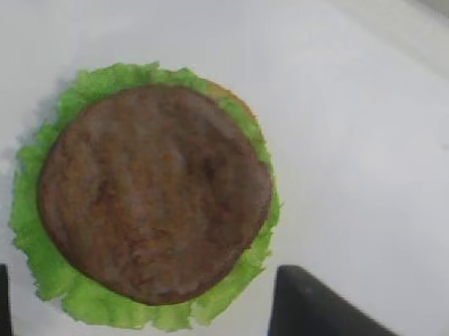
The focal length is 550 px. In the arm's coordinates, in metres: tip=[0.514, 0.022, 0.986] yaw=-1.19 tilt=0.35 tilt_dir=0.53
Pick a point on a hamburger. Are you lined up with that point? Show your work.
Hamburger: pixel (152, 203)
Going straight down, the gripper lands at: (155, 244)
Offset right in the image ≈ -0.002 m
Offset up in the image ≈ 0.017 m
Image right, in the arm's axes = (cos(yaw), sin(yaw)) = (cos(-1.19), sin(-1.19)) = (0.372, -0.928)
Image up, in the arm's axes = (-sin(yaw), cos(yaw)) = (0.928, 0.372)
Move = offset right × image right + offset up × image up = -0.002 × (0.372, -0.928) + 0.017 × (0.928, 0.372) = (0.015, 0.008) m
Goal = tip + move = (0.514, 0.022) + (0.015, 0.008) = (0.529, 0.030) m
Length of the move = √(0.015² + 0.008²) = 0.017 m
Lined up (within 0.02 m)? 0.017 < 0.02, so yes
